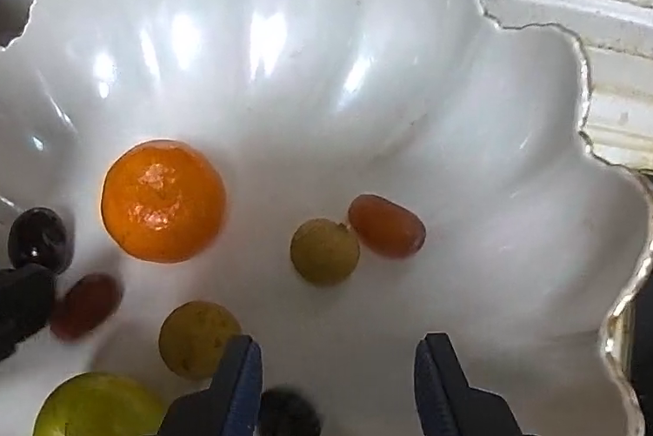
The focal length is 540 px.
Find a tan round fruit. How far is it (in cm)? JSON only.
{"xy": [322, 244], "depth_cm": 17.9}
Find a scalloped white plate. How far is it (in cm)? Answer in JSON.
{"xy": [322, 75], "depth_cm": 22.9}
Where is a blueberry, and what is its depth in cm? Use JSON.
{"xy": [36, 239], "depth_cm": 18.9}
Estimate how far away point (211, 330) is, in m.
0.164
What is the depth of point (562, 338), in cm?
13.6
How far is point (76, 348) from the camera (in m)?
0.186
